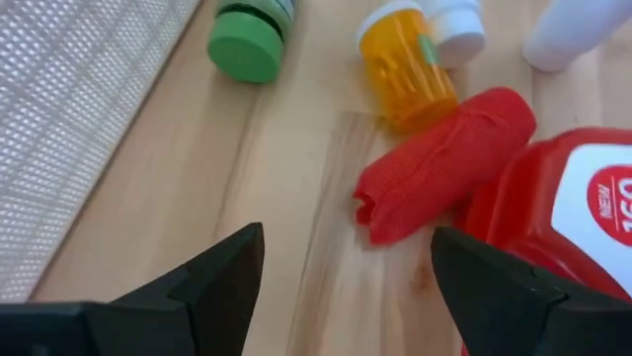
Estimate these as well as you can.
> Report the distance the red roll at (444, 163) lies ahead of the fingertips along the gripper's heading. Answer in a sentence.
Only counting the approach direction, the red roll at (444, 163) is forward of the fingertip plane by 2.5 in.
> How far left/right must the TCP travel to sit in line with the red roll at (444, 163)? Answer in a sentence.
The off-center distance of the red roll at (444, 163) from the gripper centerline is 2.2 in to the right.
